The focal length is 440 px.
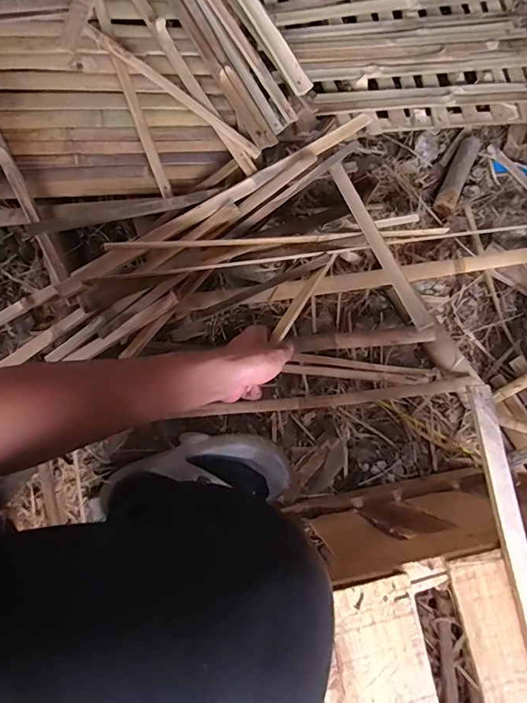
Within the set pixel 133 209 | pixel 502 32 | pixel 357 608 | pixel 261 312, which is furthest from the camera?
pixel 502 32

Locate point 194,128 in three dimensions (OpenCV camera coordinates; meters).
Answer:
(-0.112, -0.363, 0.670)

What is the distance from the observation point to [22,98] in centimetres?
61.8

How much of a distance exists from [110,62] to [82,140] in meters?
0.137

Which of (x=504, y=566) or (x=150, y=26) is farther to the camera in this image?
(x=150, y=26)

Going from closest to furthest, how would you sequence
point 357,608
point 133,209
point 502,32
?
point 357,608
point 133,209
point 502,32

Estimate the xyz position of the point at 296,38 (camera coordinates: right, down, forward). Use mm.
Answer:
(60, -583, 762)

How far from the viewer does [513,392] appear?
2.421 ft

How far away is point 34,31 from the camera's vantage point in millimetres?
604

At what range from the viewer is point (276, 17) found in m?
0.766

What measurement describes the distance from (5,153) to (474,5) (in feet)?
3.009

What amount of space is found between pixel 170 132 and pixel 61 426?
519 mm

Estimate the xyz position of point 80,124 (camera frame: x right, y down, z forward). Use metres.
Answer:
(-0.285, -0.355, 0.635)

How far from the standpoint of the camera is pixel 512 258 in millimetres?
755

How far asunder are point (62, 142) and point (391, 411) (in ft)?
2.252

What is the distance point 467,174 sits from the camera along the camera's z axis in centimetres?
79.8

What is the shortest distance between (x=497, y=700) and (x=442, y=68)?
913mm

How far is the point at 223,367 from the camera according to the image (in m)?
0.425

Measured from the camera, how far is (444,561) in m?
0.399

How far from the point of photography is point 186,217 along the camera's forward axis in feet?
2.076

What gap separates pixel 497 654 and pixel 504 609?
1.31 inches

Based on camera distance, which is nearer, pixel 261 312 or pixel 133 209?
pixel 133 209

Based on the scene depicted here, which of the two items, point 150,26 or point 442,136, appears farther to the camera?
point 442,136
